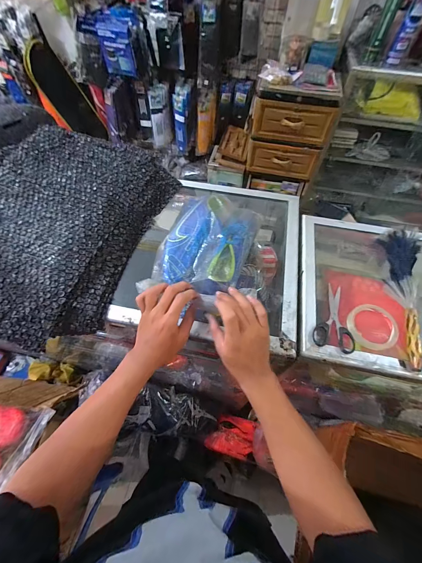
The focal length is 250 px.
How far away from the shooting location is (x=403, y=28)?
1134 mm

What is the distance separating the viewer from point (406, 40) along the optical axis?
45.55 inches

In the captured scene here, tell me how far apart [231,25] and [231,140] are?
1.823 feet

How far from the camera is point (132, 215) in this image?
601 millimetres

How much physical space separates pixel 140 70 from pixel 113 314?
1.755 metres

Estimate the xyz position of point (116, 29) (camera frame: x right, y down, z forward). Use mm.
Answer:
(-499, -1332, 1341)

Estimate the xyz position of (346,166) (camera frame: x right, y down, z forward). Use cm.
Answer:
(87.6, -74.4, 163.7)

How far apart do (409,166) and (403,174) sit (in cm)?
4.9

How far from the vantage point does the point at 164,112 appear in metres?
1.712

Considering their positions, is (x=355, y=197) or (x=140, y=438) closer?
(x=140, y=438)

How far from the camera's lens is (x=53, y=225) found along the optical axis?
20.63 inches

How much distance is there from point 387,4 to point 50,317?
1.777m

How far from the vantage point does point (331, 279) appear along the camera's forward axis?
0.757 m

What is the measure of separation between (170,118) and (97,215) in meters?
1.569

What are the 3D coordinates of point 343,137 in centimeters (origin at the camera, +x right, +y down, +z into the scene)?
(78.0, -84.7, 149.0)

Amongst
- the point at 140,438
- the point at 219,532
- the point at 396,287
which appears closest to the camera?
the point at 219,532

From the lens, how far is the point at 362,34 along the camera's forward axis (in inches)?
50.37

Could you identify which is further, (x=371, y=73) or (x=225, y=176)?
(x=225, y=176)

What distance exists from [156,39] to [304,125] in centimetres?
96.2

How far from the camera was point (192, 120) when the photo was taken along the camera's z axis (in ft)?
5.828

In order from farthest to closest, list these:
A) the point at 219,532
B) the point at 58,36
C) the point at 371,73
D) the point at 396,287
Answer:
the point at 58,36 → the point at 371,73 → the point at 396,287 → the point at 219,532

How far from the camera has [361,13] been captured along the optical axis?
4.338 ft

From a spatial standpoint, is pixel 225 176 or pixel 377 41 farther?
pixel 225 176
